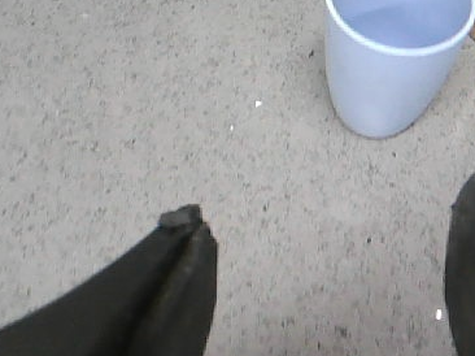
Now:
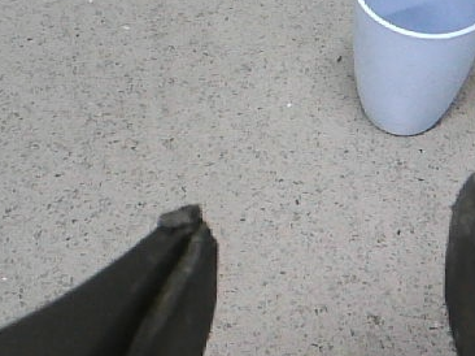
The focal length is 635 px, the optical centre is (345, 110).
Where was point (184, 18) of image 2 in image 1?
[148, 6]
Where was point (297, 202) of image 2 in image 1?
[265, 208]
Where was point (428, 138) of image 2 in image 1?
[401, 140]
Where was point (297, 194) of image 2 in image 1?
[265, 200]
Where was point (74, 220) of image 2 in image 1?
[31, 227]
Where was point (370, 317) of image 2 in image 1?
[337, 330]
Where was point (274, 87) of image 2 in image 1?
[243, 84]
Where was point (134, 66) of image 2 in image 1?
[93, 59]
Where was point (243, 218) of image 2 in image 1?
hidden
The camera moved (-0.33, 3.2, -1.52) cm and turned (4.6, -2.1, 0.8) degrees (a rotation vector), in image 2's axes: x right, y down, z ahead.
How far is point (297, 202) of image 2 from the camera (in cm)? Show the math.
In image 1: (265, 208)
Lens distortion: small
With the camera's turn undone = (265, 208) rotated by (-4.6, 2.1, -0.8) degrees = (289, 261)
Shift in y = 261 - 202 = 59 px
Pixels from centre = 261 - 110 = 151 px
Depth = (focal length * move down - pixels from centre * move ahead) / shift = (635 * 3.2 - 151 * (-1.52)) / 59 = (2032 - (-229.52)) / 59 = 2261.52 / 59 = 38.3 cm
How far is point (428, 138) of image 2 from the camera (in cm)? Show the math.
In image 1: (401, 140)
Lens distortion: small
With the camera's turn undone = (401, 140) rotated by (-4.6, 2.1, -0.8) degrees = (426, 191)
Shift in y = 191 - 138 = 53 px
Pixels from centre = 191 - 110 = 81 px
Depth = (focal length * move down - pixels from centre * move ahead) / shift = (635 * 3.2 - 81 * (-1.52)) / 53 = (2032 - (-123.12)) / 53 = 2155.12 / 53 = 40.7 cm
